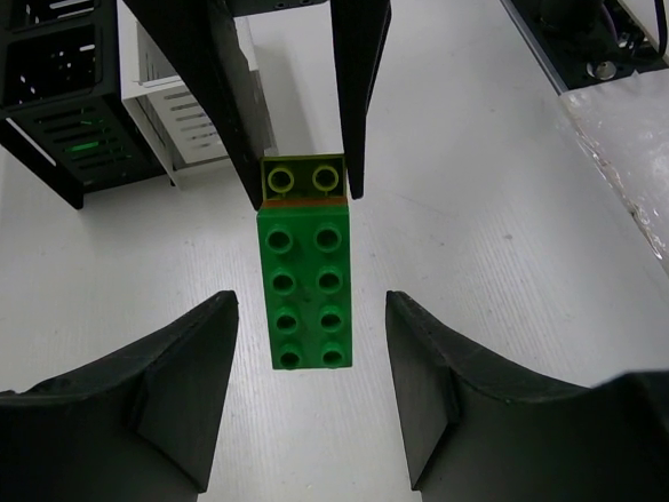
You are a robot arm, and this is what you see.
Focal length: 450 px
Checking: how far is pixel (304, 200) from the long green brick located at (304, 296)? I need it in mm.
About 35mm, straight-line.
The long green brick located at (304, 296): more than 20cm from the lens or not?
no
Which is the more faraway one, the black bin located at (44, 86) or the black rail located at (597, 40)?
The more distant is the black rail.
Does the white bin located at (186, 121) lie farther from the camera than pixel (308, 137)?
no
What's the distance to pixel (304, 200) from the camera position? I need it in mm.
Roughly 163mm from the viewpoint.
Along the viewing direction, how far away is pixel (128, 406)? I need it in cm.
7.1cm, roughly.
